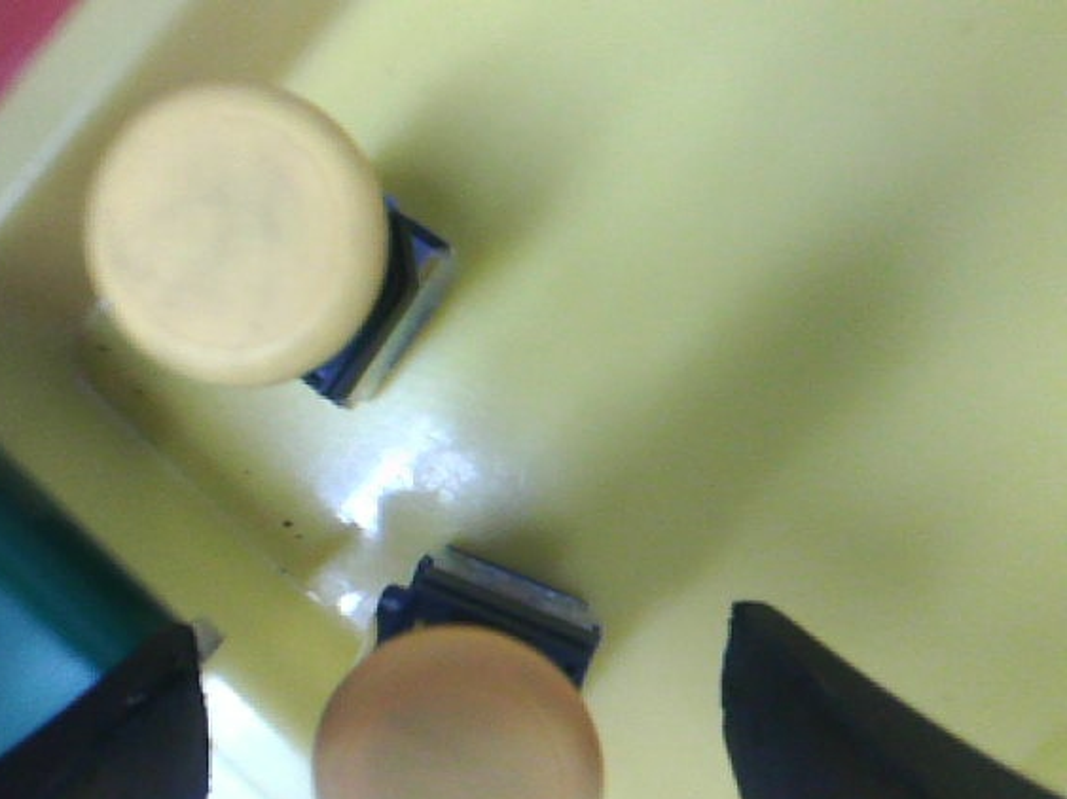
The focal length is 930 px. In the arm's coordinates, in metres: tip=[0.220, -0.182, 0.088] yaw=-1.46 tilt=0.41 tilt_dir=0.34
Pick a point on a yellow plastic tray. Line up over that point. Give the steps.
Yellow plastic tray: pixel (745, 349)
Where the gripper would land: (483, 677)
Error right in the picture: about 0.048 m
Error up in the picture: about 0.050 m
Picture right, in the arm's axes = (cos(yaw), sin(yaw)) = (cos(-1.46), sin(-1.46)) = (0.111, -0.994)
Picture up, in the arm's axes = (-sin(yaw), cos(yaw)) = (0.994, 0.111)
Move = error right * picture right + error up * picture up = 0.048 * (0.111, -0.994) + 0.050 * (0.994, 0.111) = (0.055, -0.042) m
New position = tip + move = (0.220, -0.182) + (0.055, -0.042) = (0.275, -0.224) m
Distance to move = sqrt(0.055^2 + (-0.042)^2) = 0.069 m
Already lined up (within 0.02 m)? 0.069 >= 0.02, so no
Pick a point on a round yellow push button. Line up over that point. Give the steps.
Round yellow push button: pixel (239, 228)
Where the gripper would land: (483, 677)
Error right in the picture: about -0.030 m
Error up in the picture: about 0.059 m
Picture right, in the arm's axes = (cos(yaw), sin(yaw)) = (cos(-1.46), sin(-1.46)) = (0.111, -0.994)
Picture up, in the arm's axes = (-sin(yaw), cos(yaw)) = (0.994, 0.111)
Move = error right * picture right + error up * picture up = -0.030 * (0.111, -0.994) + 0.059 * (0.994, 0.111) = (0.055, 0.036) m
New position = tip + move = (0.220, -0.182) + (0.055, 0.036) = (0.275, -0.146) m
Distance to move = sqrt(0.055^2 + 0.036^2) = 0.066 m
Already lined up (within 0.02 m)? 0.066 >= 0.02, so no
